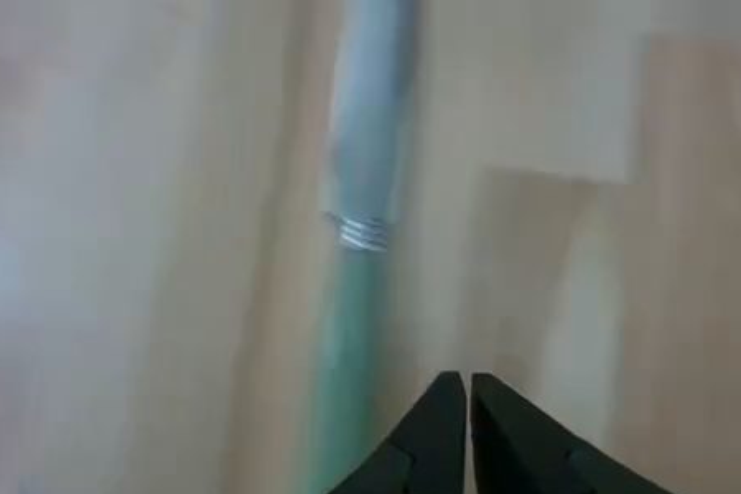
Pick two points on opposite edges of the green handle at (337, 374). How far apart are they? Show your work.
Real size: about 1.6 cm
Edges: (316, 373), (375, 378)
Apparent size = sqrt((375 - 316)^2 + (378 - 373)^2) = 59 px
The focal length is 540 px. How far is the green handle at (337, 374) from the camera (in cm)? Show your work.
Depth = focal length * real size / apparent size = 540 * 1.6 / 59 = 14.6 cm
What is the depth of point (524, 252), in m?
0.149
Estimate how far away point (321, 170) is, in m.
0.154
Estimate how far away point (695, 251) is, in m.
0.149
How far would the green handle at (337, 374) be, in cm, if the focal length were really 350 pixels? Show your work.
Depth = focal length * real size / apparent size = 350 * 1.6 / 59 = 9.5 cm
